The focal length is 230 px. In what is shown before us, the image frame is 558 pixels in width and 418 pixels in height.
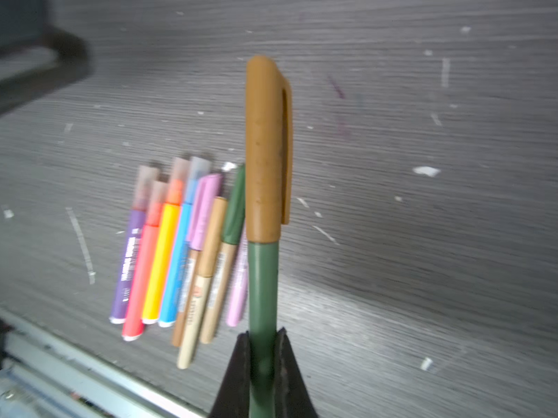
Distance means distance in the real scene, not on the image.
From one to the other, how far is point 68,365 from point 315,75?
0.349 meters

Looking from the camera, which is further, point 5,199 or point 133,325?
point 5,199

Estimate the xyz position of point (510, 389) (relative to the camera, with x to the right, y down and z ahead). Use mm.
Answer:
(135, 99, 146)

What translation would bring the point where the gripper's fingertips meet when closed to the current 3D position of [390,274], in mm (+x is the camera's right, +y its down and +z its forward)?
(80, -11, 66)

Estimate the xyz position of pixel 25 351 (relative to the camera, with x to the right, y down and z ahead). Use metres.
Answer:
(-0.284, 0.150, 0.240)

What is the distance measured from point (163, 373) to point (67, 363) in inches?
4.82

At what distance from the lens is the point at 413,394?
0.157 m

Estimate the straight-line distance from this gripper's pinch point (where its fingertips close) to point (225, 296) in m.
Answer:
0.100

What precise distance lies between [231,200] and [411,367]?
6.24 inches

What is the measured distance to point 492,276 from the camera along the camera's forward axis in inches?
5.80

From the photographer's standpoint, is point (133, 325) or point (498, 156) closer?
point (498, 156)

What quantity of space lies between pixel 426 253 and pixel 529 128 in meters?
0.086

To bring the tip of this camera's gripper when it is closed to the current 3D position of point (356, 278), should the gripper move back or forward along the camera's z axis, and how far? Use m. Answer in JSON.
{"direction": "forward", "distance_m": 0.070}

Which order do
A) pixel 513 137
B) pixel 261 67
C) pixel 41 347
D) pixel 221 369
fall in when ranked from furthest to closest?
pixel 41 347 → pixel 221 369 → pixel 513 137 → pixel 261 67

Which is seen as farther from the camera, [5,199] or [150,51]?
[5,199]

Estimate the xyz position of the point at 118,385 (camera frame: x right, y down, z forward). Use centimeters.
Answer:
(-15.4, 15.9, 21.3)

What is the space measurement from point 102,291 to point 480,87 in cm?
33.2

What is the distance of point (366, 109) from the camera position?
0.162 meters

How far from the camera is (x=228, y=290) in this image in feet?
0.609

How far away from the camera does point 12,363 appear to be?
9.67 inches

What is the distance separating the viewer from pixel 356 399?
0.539 ft

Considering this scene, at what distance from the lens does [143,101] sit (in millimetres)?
203

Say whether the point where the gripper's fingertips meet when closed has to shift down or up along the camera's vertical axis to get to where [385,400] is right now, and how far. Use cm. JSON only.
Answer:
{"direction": "down", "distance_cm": 6.8}

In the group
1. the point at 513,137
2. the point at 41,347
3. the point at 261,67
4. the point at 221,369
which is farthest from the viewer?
the point at 41,347

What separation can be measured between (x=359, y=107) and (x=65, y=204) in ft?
0.947

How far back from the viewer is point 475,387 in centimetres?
14.9

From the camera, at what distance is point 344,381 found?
166mm
